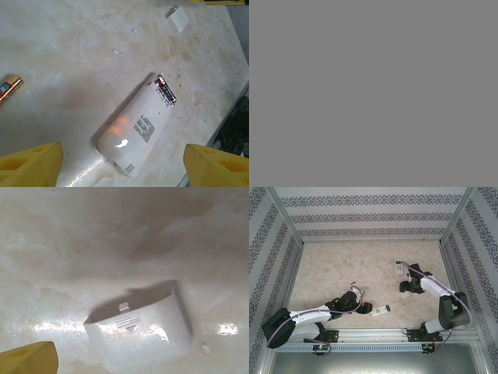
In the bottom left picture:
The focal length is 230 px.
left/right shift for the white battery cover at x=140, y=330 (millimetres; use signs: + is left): 8
